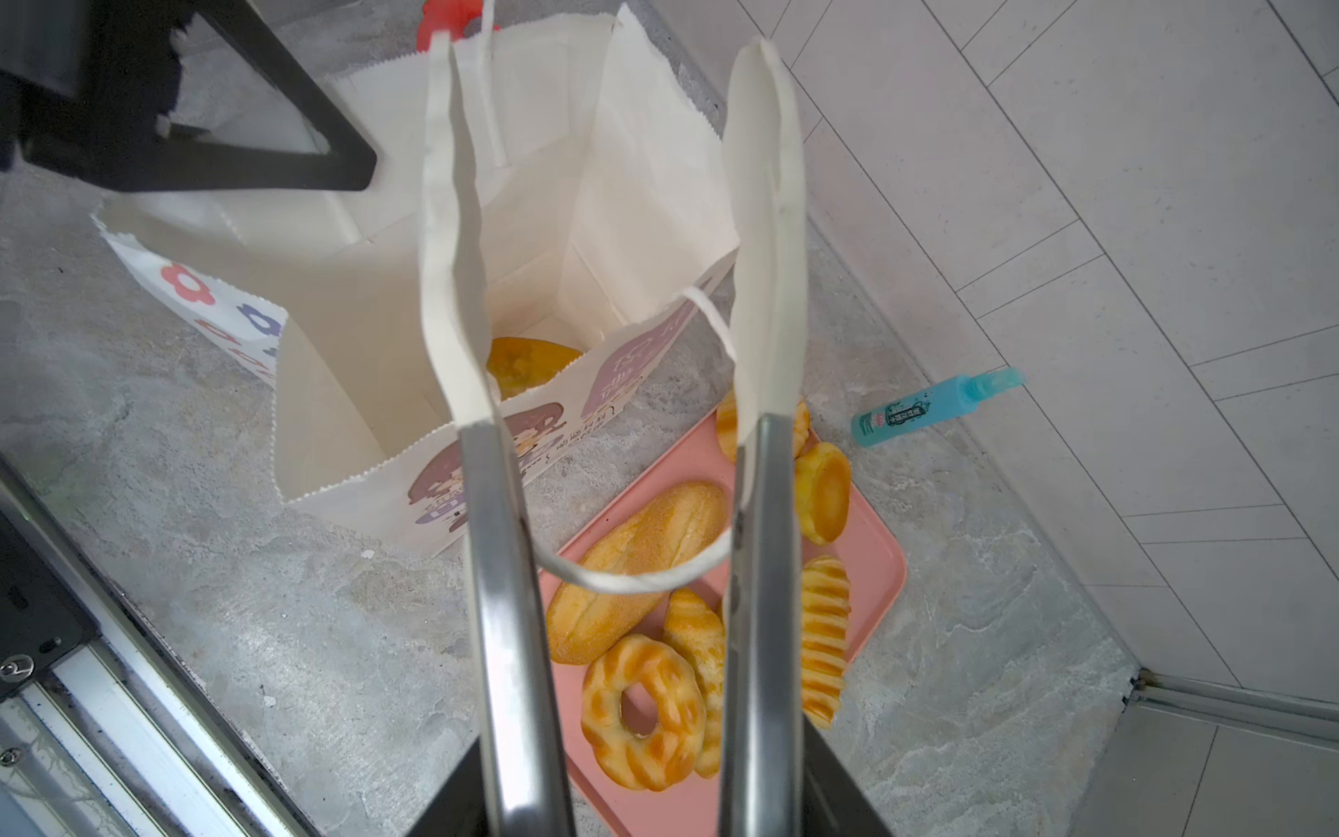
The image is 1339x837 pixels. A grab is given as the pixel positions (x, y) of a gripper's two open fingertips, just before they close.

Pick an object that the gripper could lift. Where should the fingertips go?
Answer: [[964, 352], [990, 424]]

